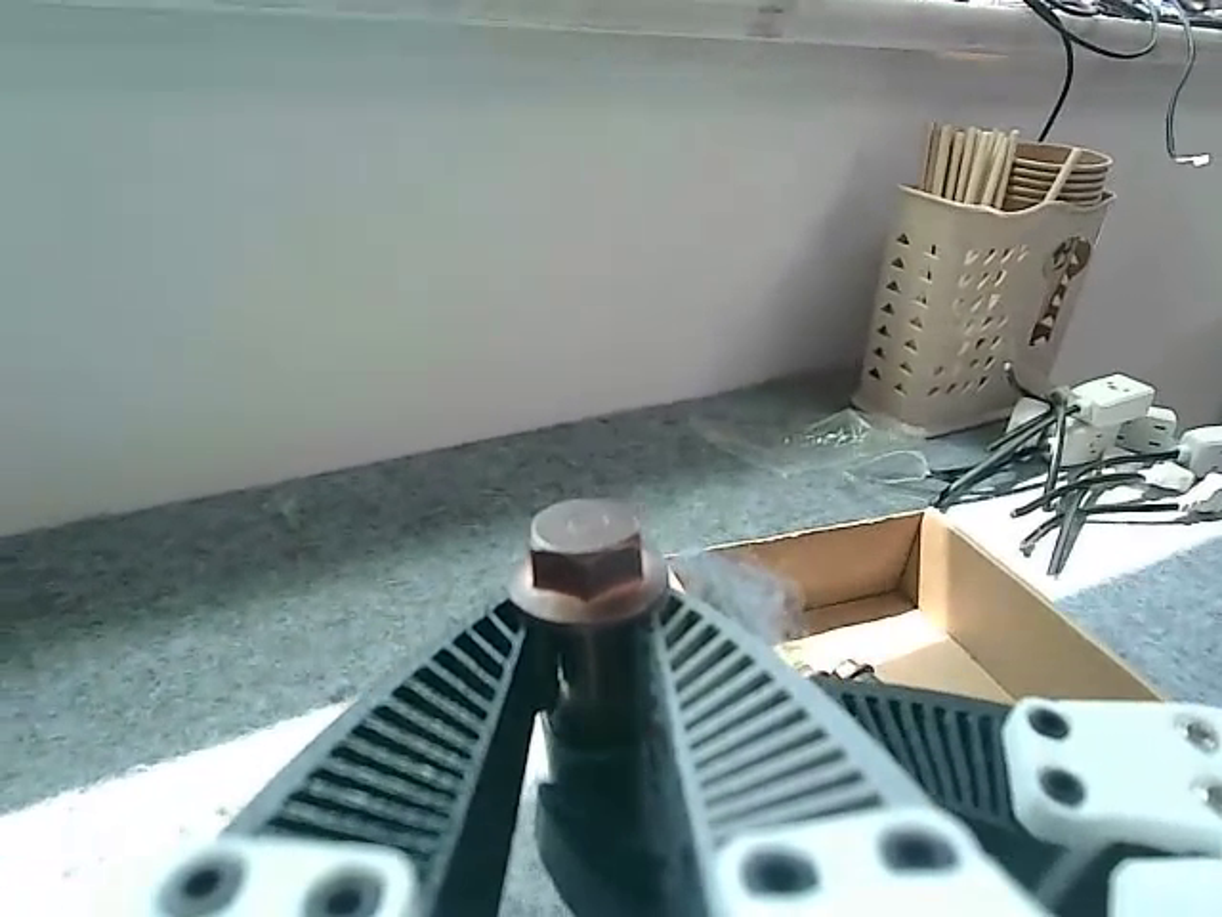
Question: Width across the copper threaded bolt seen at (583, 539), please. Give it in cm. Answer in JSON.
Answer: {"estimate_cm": 1.5}

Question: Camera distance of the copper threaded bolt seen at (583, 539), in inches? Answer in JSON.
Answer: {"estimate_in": 4.7}

